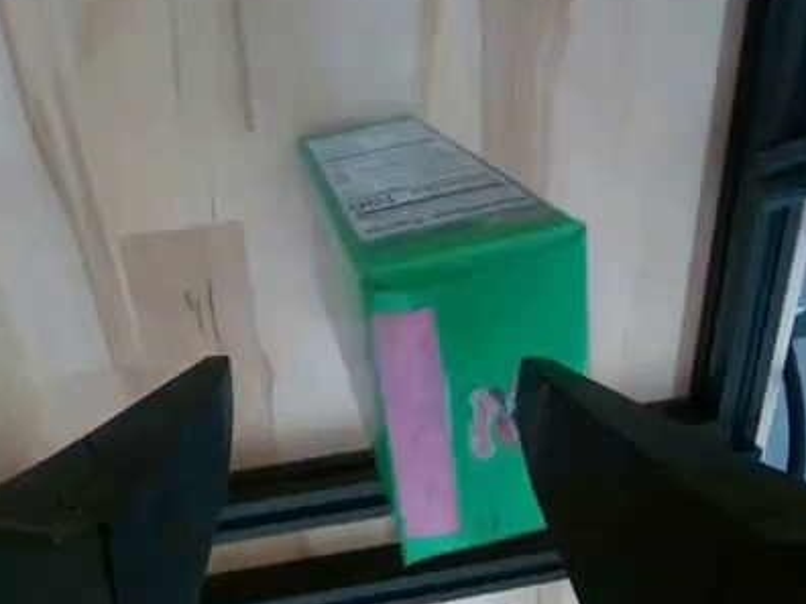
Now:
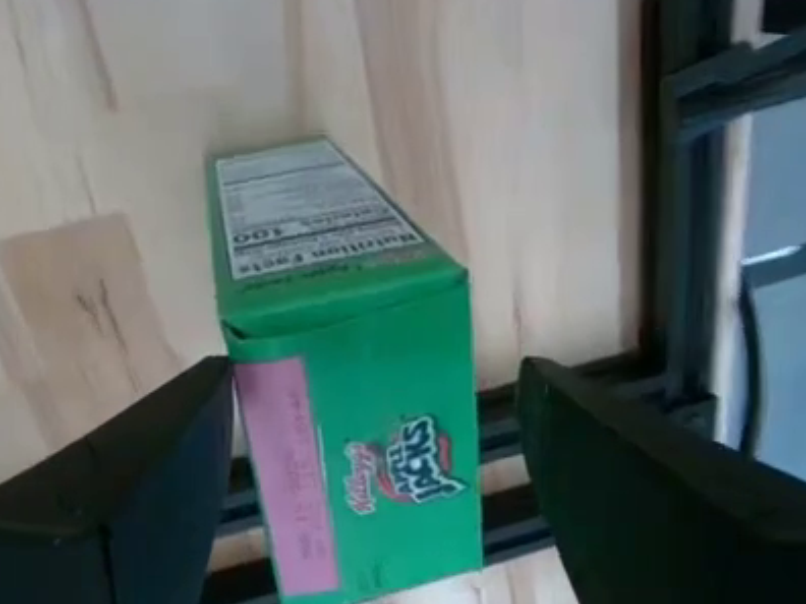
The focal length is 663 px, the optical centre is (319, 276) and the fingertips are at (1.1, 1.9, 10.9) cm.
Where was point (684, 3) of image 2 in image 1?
[782, 84]
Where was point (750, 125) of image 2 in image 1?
out of view
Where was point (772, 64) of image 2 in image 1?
out of view
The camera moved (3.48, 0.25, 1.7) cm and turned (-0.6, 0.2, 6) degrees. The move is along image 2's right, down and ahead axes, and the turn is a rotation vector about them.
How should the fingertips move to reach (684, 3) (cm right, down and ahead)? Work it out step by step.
Same point in image 1: (782, 84)
Lens distortion: small
Corrected for the turn = (782, 84) rotated by (0.6, -0.2, -6) degrees = (757, 30)
Disparity in x = 757 - 684 = 73 px
Pixels from centre = 757 - 319 = 438 px
Depth = (focal length * move right - pixels from centre * move ahead) / disparity = (663 * 3.48 - 438 * 1.7) / 73 = (2307.24 - 744.6) / 73 = 1562.64 / 73 = 21.4 cm
Right of the camera: about 11.9 cm
Down from the camera: about -9.0 cm
Offset = (right, down, depth) - fingertips = (11.9, -9.0, 21.4) - (1.1, 1.9, 10.9) = (10.8, -10.9, 10.5) cm
Between the fingers? no
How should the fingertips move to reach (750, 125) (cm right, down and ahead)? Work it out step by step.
Same point in image 1: out of view, so can't triangulate
Estimated depth: about 23.6 cm
Right of the camera: about 15.5 cm
Down from the camera: about -5.5 cm
Offset = (right, down, depth) - fingertips = (15.5, -5.5, 23.6) - (1.1, 1.9, 10.9) = (14.4, -7.4, 12.7) cm
Between the fingers? no
